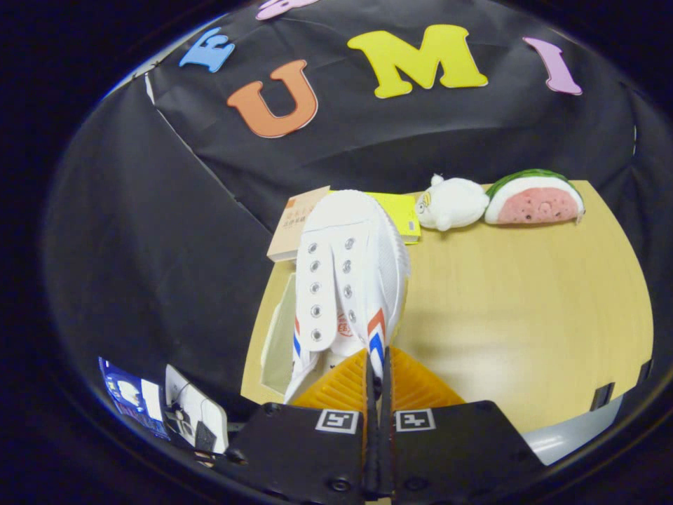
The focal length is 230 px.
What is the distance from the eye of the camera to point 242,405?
2.836 ft

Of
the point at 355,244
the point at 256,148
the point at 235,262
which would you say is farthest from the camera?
the point at 235,262

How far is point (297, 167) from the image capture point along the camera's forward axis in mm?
804

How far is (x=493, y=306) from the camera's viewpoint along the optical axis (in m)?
0.382

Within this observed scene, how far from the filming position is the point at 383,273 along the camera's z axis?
0.136m

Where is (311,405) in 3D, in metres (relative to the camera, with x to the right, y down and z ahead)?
(-0.015, 0.077, 0.077)

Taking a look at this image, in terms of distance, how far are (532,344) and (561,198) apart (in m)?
0.420

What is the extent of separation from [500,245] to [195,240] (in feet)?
3.530

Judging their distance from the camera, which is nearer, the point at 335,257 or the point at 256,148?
the point at 335,257

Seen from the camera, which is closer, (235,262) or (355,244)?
(355,244)

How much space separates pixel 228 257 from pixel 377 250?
974 millimetres

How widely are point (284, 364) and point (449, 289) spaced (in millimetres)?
412

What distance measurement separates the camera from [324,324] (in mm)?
134

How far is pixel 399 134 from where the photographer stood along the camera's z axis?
2.039 feet

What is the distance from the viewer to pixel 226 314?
3.041 feet

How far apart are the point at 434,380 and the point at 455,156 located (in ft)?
2.596

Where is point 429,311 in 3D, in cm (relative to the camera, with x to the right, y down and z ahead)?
(20.1, 15.0, 45.3)

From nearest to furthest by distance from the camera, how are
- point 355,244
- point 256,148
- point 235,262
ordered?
point 355,244, point 256,148, point 235,262

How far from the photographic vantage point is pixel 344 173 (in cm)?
79.4

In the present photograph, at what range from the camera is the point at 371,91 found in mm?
514

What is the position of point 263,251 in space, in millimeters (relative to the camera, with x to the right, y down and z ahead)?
(-376, -8, 1112)

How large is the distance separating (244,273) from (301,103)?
2.818ft

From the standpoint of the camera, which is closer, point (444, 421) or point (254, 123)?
point (444, 421)
